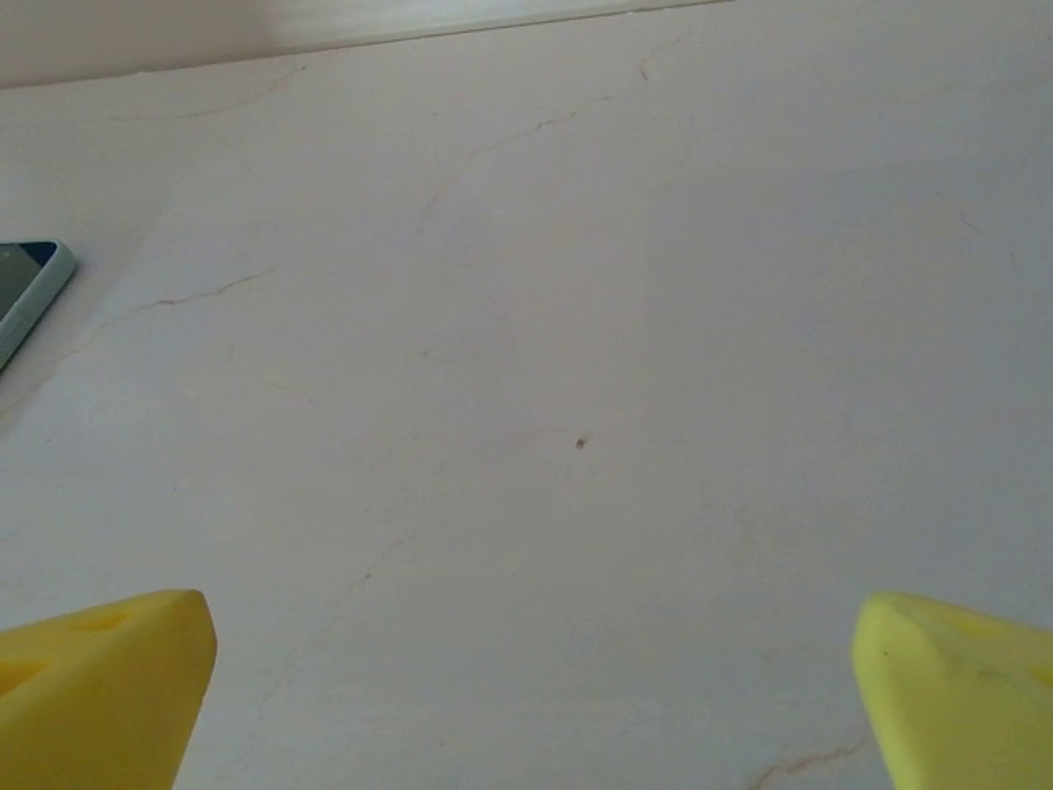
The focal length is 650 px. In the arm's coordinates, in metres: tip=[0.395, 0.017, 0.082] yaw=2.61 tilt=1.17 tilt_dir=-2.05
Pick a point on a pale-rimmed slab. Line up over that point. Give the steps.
Pale-rimmed slab: pixel (25, 297)
Where the gripper would land: (567, 736)
Error right in the image ≈ -0.223 m
Error up in the image ≈ 0.167 m
Image right, in the arm's axes = (cos(yaw), sin(yaw)) = (cos(2.61), sin(2.61)) = (-0.862, 0.507)
Image up, in the arm's axes = (-sin(yaw), cos(yaw)) = (-0.507, -0.862)
Move = error right * image right + error up * image up = -0.223 * (-0.862, 0.507) + 0.167 * (-0.507, -0.862) = (0.108, -0.257) m
New position = tip + move = (0.395, 0.017) + (0.108, -0.257) = (0.503, -0.240) m
Distance to move = sqrt(0.108^2 + (-0.257)^2) = 0.279 m
Already lined up (within 0.02 m)? 0.279 >= 0.02, so no
